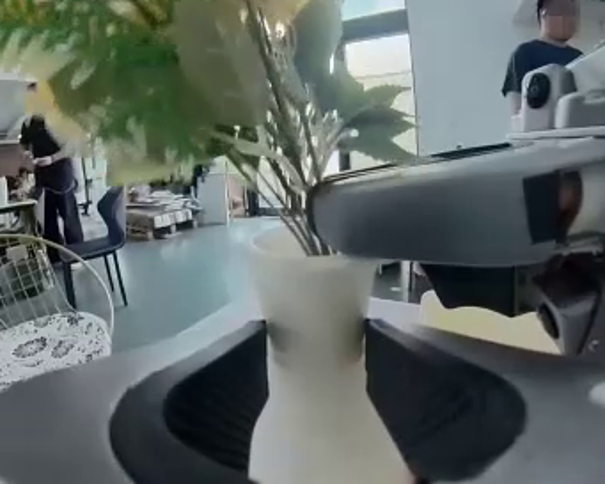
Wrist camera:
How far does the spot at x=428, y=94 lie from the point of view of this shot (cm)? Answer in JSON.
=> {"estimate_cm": 244.6}
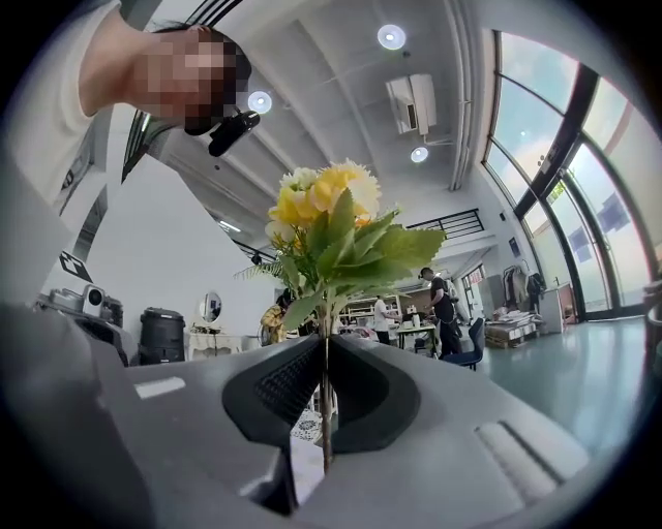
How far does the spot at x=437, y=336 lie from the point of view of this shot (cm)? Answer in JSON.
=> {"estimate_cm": 199.7}
